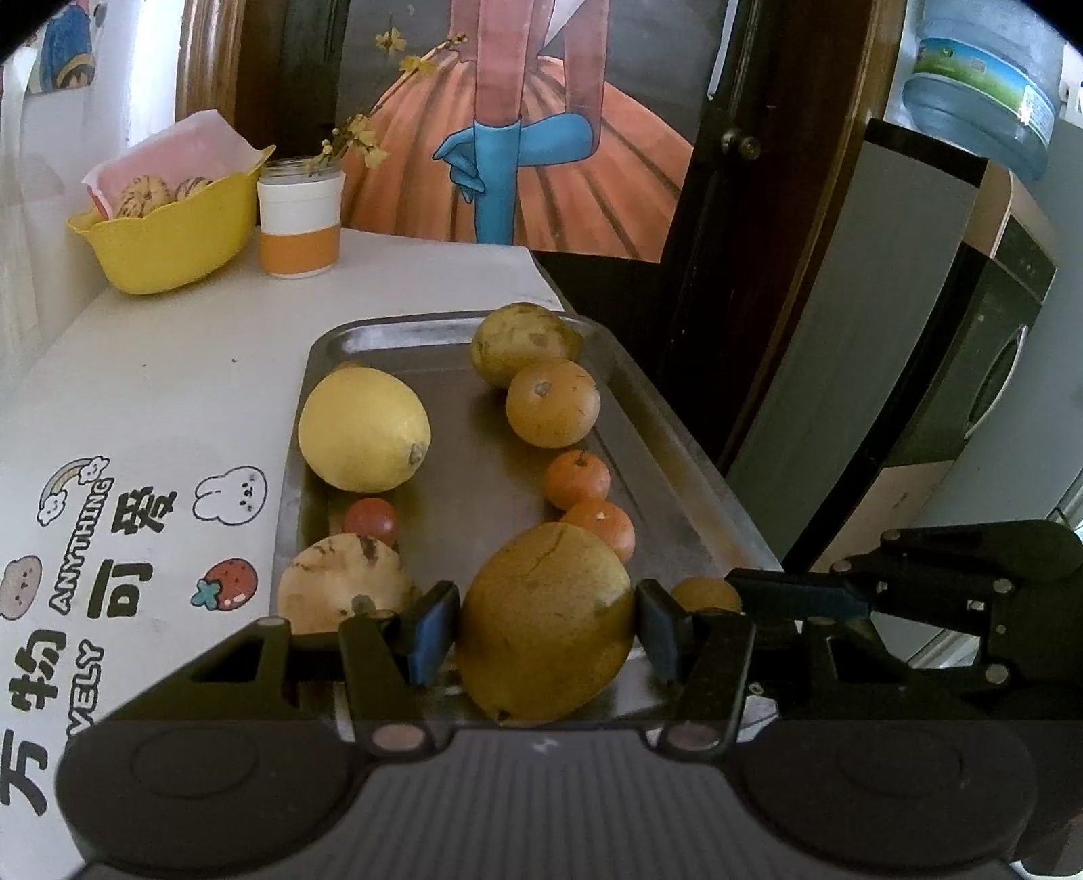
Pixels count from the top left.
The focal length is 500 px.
<question>If a robot cleared objects in order of distance from the camera, farthest first, would the white-orange cup be cleared before the small tomato near 370,520?</question>
<answer>Yes</answer>
<question>If this photo were placed immediately to the right of another photo, would the pale fruit near 342,583 be closer to the join than to this photo's outer edge?</question>
<answer>Yes</answer>
<question>Is the white-orange cup neither right of the centre nor in the exact middle of the photo?</question>
<answer>Yes</answer>
